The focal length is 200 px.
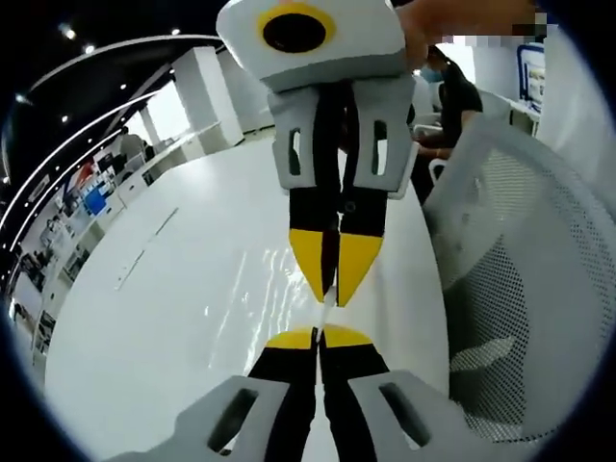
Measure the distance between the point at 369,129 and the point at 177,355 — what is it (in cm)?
28.0

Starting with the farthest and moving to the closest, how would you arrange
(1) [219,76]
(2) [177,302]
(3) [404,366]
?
(1) [219,76]
(2) [177,302]
(3) [404,366]

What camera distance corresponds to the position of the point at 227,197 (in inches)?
15.39

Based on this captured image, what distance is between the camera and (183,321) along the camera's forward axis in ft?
0.65

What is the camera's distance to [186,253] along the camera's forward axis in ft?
0.95

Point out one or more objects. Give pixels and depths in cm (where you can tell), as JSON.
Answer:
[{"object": "resealable bag", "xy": [328, 306]}, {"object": "glossy white table", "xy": [173, 289], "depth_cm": 23.8}, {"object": "white mesh chair", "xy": [520, 289]}]

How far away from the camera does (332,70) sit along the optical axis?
0.08m

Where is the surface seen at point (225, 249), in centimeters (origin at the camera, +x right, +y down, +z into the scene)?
(-13.0, 2.6, 28.2)

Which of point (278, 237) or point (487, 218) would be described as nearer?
point (487, 218)

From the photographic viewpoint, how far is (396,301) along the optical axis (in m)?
0.19

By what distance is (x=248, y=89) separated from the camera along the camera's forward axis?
3.39 metres

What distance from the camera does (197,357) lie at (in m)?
0.17

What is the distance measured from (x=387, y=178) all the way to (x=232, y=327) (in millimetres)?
206

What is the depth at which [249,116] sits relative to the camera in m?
3.77

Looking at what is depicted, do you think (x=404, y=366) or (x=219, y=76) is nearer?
(x=404, y=366)

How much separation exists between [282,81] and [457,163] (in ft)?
0.81

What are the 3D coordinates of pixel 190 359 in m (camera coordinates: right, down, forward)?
(-0.138, 0.142, 0.164)

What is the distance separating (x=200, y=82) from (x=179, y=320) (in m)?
4.47
